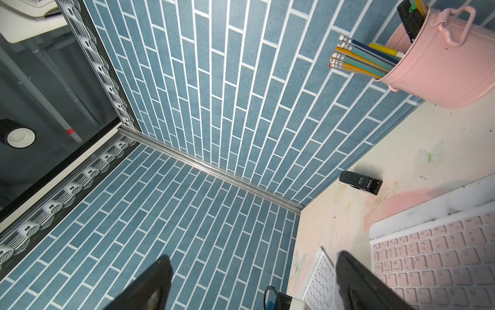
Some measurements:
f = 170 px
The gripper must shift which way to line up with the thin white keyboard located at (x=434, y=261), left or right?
Right.
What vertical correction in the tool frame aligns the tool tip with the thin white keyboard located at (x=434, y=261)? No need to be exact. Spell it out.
Down one hundred four millimetres.
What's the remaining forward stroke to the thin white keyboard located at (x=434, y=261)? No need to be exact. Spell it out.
Seventy-four millimetres.
